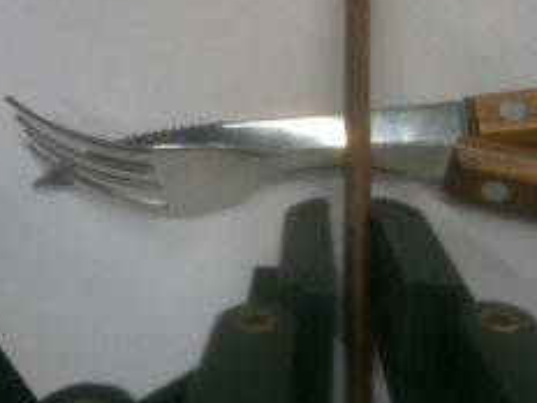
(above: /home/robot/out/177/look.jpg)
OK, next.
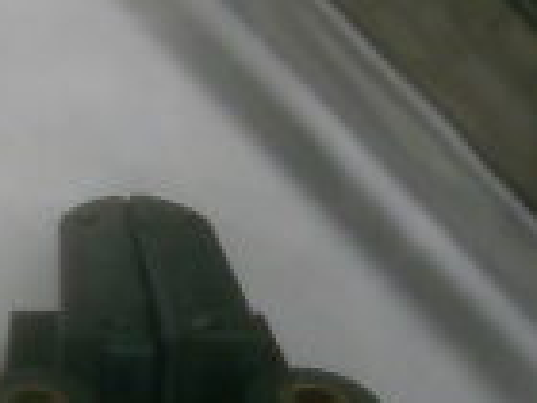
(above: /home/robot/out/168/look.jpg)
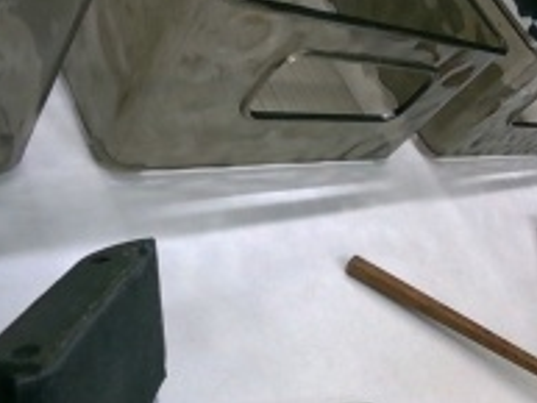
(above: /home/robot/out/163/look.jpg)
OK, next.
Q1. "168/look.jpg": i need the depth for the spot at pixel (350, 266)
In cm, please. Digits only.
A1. 12.9

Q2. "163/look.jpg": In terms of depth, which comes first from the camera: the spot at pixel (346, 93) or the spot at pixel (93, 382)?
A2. spot at pixel (93, 382)

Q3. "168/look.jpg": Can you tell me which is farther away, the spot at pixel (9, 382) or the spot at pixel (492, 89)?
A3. spot at pixel (492, 89)

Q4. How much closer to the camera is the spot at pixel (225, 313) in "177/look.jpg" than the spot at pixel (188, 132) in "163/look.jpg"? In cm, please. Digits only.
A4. 12.8

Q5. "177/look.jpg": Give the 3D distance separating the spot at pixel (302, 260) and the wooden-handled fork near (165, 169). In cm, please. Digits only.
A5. 5.8

